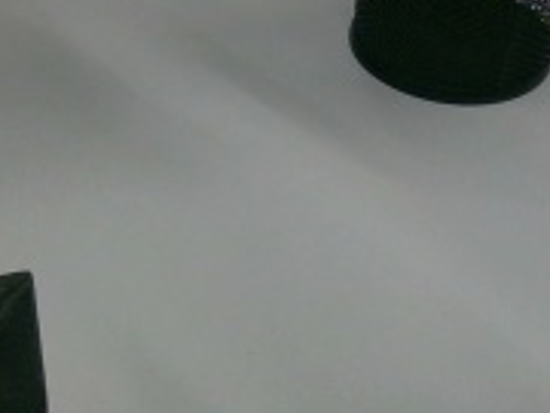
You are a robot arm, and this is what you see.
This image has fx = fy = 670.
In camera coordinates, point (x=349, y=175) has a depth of 9 inches.
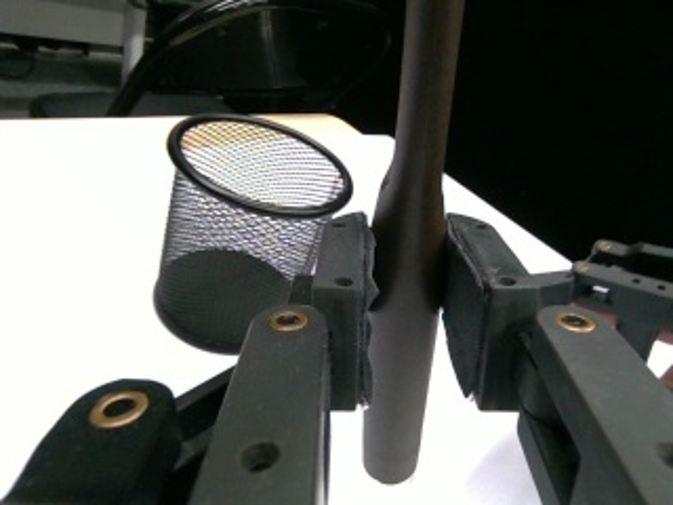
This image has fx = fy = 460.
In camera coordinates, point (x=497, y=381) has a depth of 3 inches.
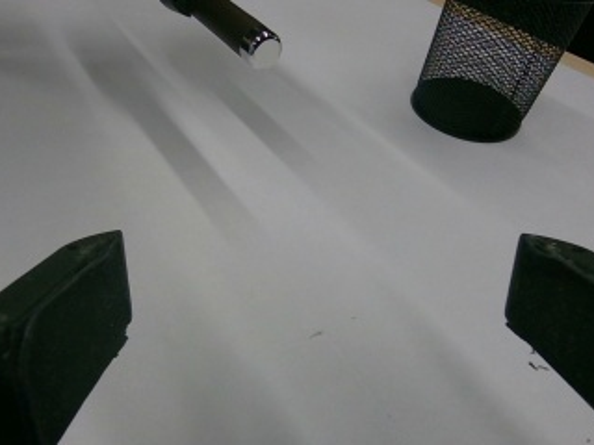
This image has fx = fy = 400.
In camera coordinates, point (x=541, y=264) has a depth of 3 inches.
